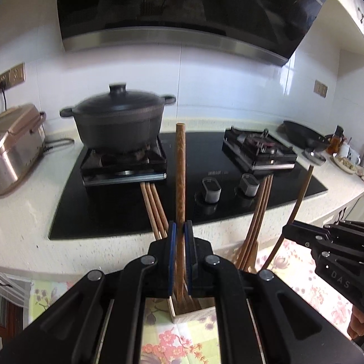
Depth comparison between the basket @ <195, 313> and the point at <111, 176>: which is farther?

The point at <111, 176> is more distant.

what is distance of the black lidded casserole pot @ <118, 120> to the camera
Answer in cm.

The depth is 30.7 centimeters.

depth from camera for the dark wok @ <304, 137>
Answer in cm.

Roughly 67.4 centimeters from the viewpoint.

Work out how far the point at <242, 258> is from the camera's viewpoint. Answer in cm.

Estimated at 23.3 centimeters.

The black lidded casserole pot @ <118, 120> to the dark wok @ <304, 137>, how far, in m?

Just about 0.822 meters.

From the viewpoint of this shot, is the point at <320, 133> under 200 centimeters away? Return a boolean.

true

